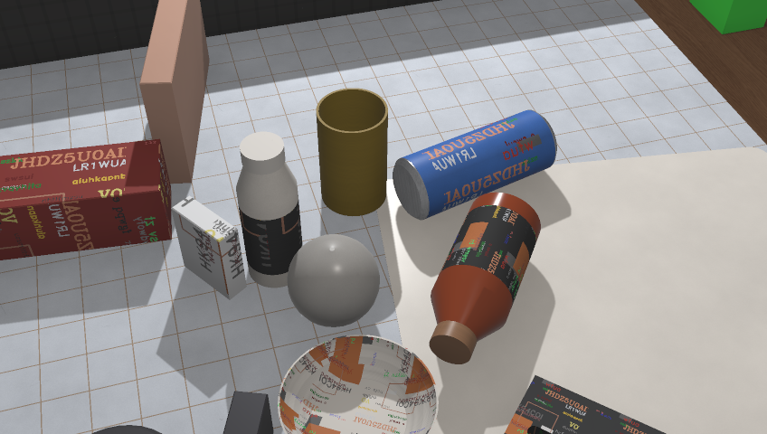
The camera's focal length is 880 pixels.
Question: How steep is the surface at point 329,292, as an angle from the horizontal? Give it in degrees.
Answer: About 54°

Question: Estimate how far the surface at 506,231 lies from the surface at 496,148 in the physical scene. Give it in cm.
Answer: About 9.8 cm

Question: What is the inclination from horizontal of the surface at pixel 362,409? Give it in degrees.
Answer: About 0°

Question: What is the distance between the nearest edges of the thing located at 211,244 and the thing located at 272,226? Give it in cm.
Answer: About 0.8 cm

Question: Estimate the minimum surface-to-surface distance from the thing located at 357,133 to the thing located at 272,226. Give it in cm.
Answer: About 5.2 cm

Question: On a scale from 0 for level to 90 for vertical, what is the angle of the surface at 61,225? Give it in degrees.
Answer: About 90°

